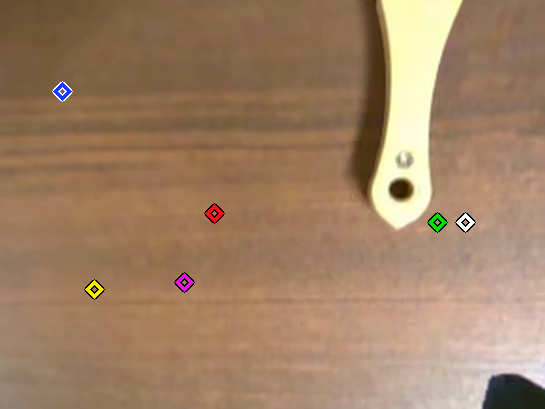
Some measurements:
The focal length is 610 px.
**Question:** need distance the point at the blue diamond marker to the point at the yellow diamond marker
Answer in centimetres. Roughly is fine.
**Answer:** 10

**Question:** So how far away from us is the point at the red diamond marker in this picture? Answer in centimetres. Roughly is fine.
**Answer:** 29

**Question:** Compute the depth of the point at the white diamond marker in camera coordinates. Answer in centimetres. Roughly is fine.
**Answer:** 29

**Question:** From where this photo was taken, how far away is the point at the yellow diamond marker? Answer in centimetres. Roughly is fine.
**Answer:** 30

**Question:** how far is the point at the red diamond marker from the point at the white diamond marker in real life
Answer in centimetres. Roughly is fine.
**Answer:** 11

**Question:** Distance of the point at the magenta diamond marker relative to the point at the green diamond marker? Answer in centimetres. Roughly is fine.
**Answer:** 12

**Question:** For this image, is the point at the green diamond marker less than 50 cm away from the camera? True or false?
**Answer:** True

